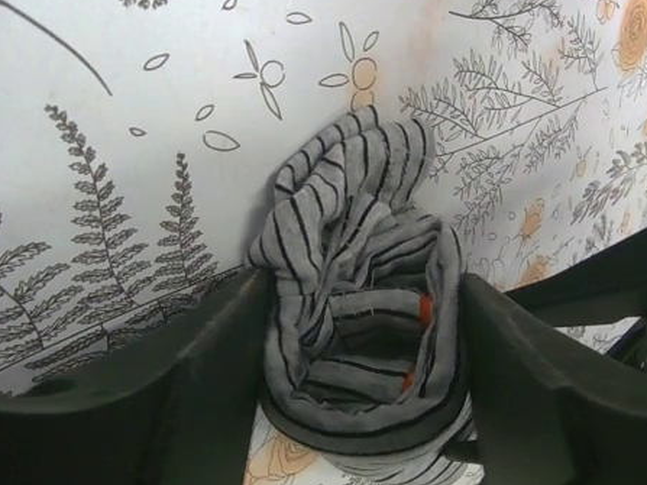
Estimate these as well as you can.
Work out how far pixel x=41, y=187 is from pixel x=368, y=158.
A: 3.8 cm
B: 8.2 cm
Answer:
B: 8.2 cm
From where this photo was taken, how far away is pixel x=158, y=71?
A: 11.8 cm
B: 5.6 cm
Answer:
A: 11.8 cm
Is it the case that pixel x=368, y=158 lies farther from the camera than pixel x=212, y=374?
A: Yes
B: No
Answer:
A: Yes
